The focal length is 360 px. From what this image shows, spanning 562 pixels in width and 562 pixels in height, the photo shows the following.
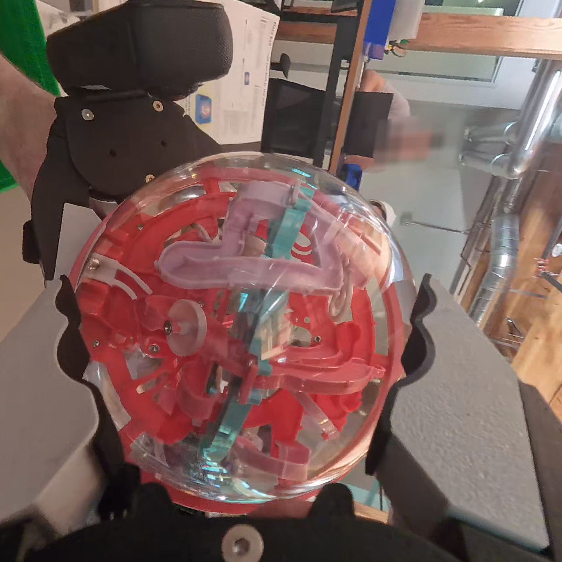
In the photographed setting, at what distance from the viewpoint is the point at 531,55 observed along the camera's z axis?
8.629 feet

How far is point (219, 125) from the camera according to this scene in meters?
0.867

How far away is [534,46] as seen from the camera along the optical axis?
252.8 centimetres

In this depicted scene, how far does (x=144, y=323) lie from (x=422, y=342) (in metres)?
0.094

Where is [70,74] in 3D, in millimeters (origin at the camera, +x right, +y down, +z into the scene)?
(-102, -98, 167)

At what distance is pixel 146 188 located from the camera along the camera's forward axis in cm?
14.2

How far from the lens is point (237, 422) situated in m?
0.123

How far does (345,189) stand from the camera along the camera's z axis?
14.7 centimetres

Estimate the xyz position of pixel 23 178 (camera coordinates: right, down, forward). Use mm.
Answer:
(-153, -60, 199)

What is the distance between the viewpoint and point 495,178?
14.160ft

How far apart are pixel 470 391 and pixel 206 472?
0.305ft

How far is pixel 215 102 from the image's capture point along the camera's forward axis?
0.838 meters

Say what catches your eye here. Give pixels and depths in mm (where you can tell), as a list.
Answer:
- green crate (5, 37)
- maze ball (235, 326): 126 mm

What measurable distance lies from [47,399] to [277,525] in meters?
0.054

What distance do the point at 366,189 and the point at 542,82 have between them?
82.93 inches
